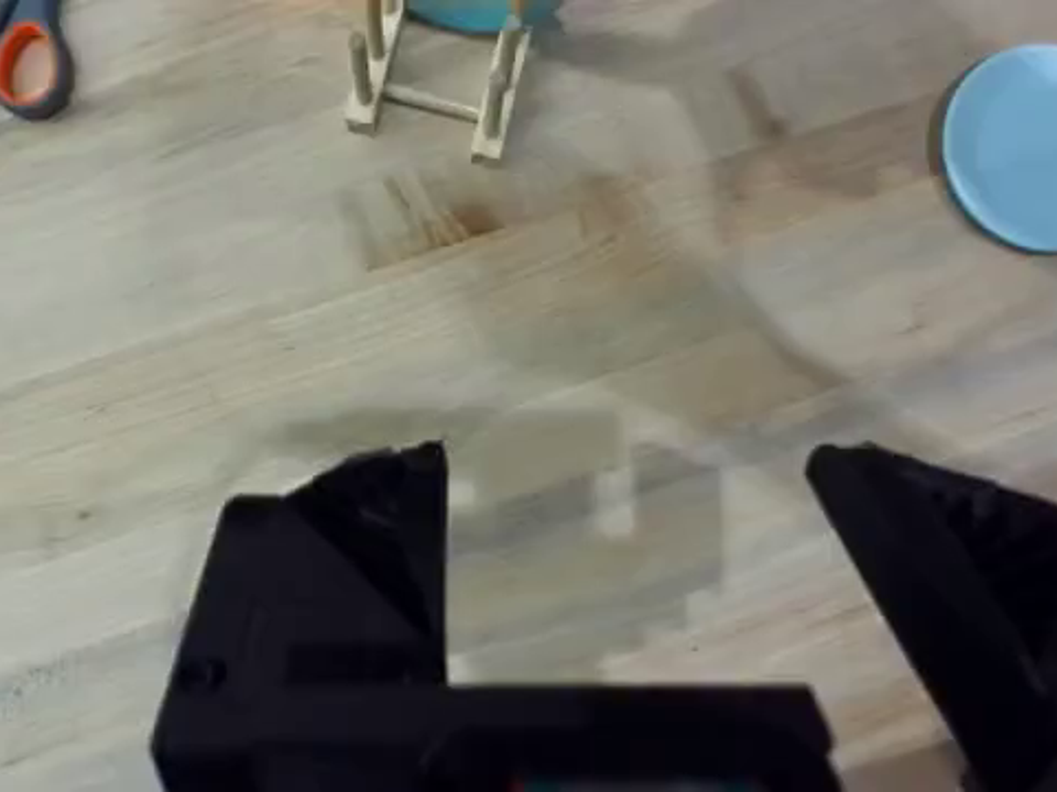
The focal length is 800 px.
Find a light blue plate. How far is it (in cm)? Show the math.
Position in the image: (1049, 139)
Opposite edges: (1048, 45), (1048, 251)
Span in pixels = 251 - 45 = 206 px
Physical span ≈ 11.3 cm
Depth = focal length × physical span / span in pixels = 800 × 11.3 / 206 = 43.9 cm
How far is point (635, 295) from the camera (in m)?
0.43
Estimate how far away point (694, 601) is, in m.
0.42
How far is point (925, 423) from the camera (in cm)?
42.6
